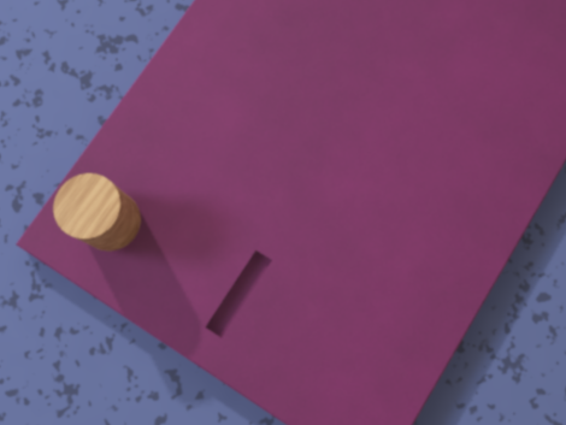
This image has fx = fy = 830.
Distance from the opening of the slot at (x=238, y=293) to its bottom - 0.3 centimetres
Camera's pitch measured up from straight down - 12 deg
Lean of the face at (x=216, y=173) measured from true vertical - 90 deg
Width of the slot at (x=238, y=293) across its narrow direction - 0.6 centimetres
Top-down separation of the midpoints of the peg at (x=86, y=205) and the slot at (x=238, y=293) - 4.9 centimetres
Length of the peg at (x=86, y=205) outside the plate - 2.6 centimetres
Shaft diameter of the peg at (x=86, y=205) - 2.0 centimetres
